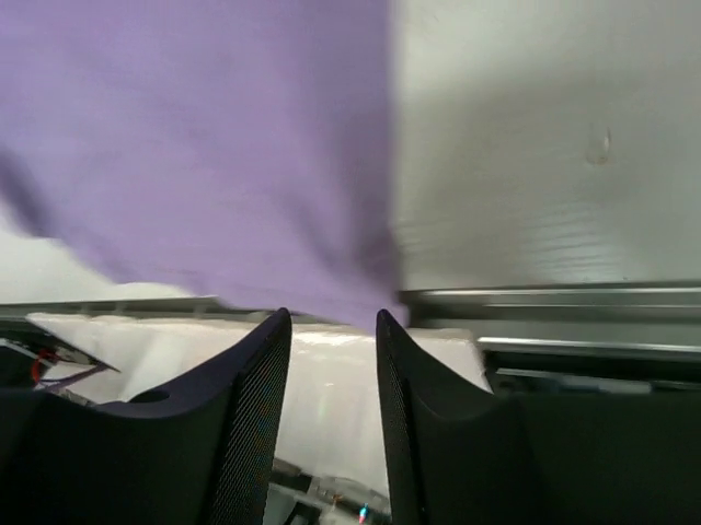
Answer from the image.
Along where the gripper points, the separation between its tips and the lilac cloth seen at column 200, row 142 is 5 cm.
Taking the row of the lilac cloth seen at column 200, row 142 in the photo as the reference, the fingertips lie below it.
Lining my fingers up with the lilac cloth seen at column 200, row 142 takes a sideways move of 5 cm to the left.
